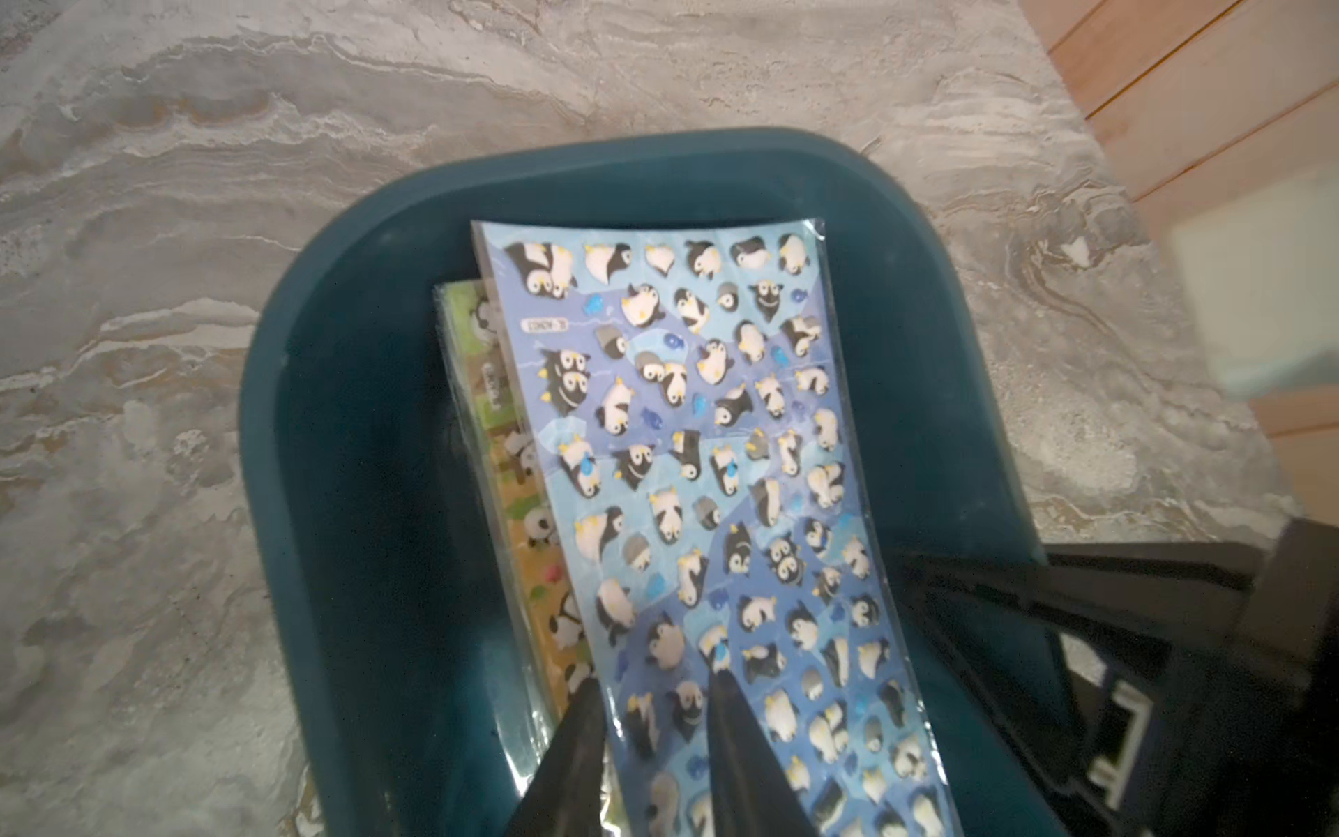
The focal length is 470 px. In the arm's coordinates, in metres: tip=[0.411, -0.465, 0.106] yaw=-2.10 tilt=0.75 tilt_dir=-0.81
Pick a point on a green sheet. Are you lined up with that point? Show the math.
Green sheet: at (500, 406)
Going straight down, the gripper lands at: (640, 672)
Error right in the image: about -0.036 m
Error up in the image: about 0.058 m
Image right, in the arm's axes = (cos(yaw), sin(yaw)) = (cos(-2.10), sin(-2.10)) = (-0.505, -0.863)
Image up, in the arm's axes = (-sin(yaw), cos(yaw)) = (0.863, -0.505)
Move = error right * image right + error up * image up = -0.036 * (-0.505, -0.863) + 0.058 * (0.863, -0.505) = (0.068, 0.002) m
New position = tip + move = (0.411, -0.465) + (0.068, 0.002) = (0.479, -0.463) m
Distance to move = sqrt(0.068^2 + 0.002^2) = 0.068 m
Lined up (within 0.02 m)? 0.068 >= 0.02, so no
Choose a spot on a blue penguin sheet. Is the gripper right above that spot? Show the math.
Blue penguin sheet: at (687, 434)
Going straight down, the gripper lands at: (640, 672)
Error right in the image: about 0.011 m
Error up in the image: about 0.053 m
Image right, in the arm's axes = (cos(yaw), sin(yaw)) = (cos(-2.10), sin(-2.10)) = (-0.505, -0.863)
Image up, in the arm's axes = (-sin(yaw), cos(yaw)) = (0.863, -0.505)
Move = error right * image right + error up * image up = 0.011 * (-0.505, -0.863) + 0.053 * (0.863, -0.505) = (0.040, -0.036) m
New position = tip + move = (0.411, -0.465) + (0.040, -0.036) = (0.451, -0.501) m
Distance to move = sqrt(0.040^2 + (-0.036)^2) = 0.054 m
Lined up (within 0.02 m)? 0.054 >= 0.02, so no
